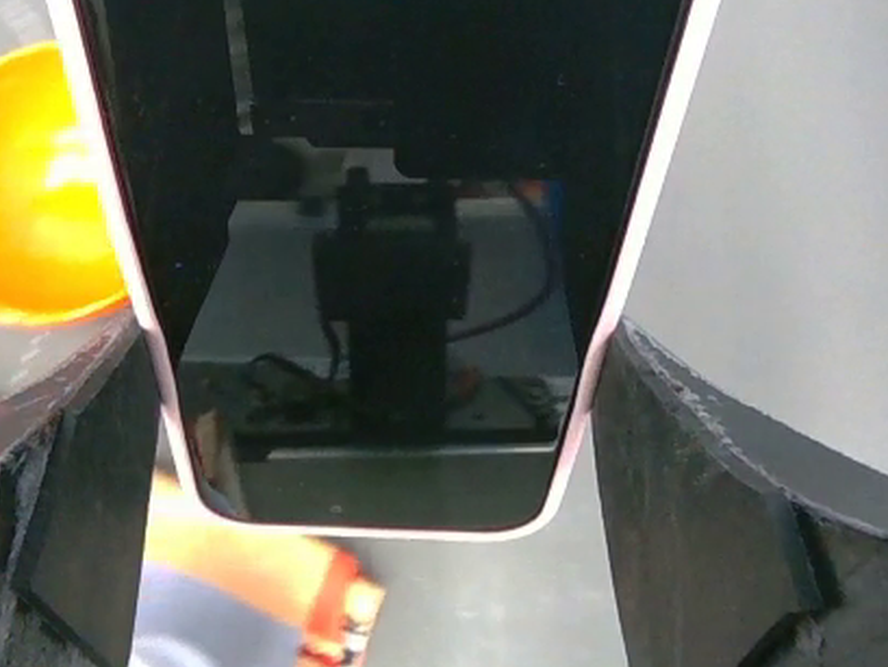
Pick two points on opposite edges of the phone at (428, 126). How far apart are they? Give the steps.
Physical span ≈ 7.8 cm
Edges: (78, 115), (675, 134)
Span in pixels = √((675 − 78)² + (134 − 115)²) = 597 px
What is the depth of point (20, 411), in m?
0.099
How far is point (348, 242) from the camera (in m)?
0.124
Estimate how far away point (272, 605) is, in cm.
30.1
